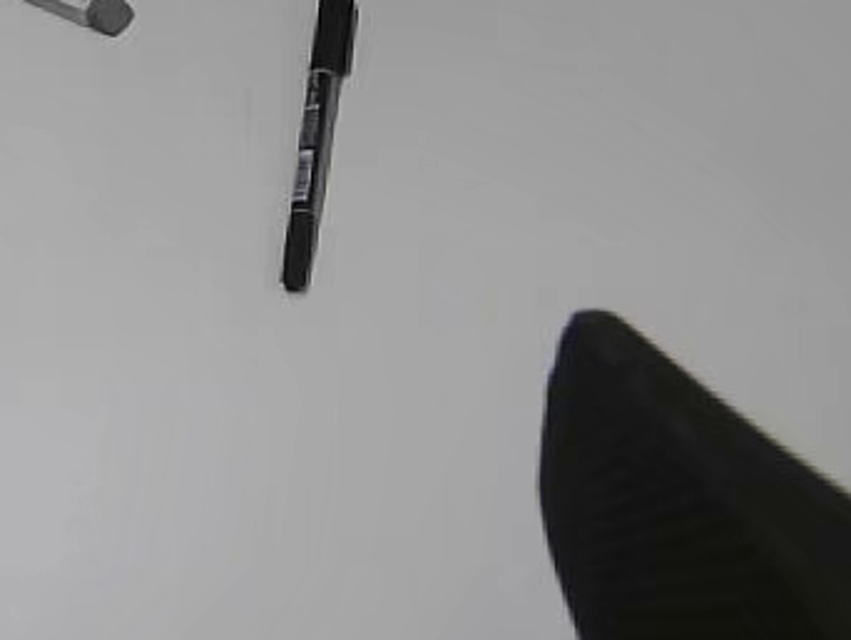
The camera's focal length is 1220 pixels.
Quick one: lateral offset from the jaws to the pen?
A: right by 3 cm
B: left by 3 cm
A
Give the along-axis distance from the fingertip plane to the pen.
A: 30 cm
B: 59 cm
C: 8 cm
D: 15 cm
A
